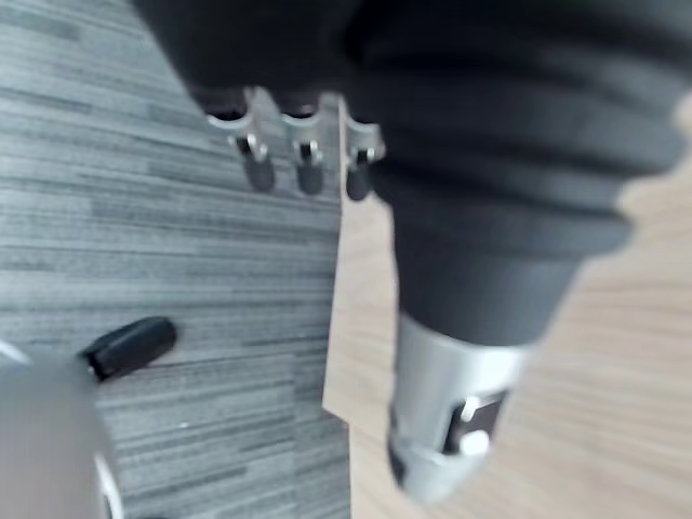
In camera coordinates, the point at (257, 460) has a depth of 59 centimeters.
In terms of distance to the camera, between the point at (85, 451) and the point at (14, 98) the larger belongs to the point at (14, 98).
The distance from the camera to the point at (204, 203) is 59 centimeters.
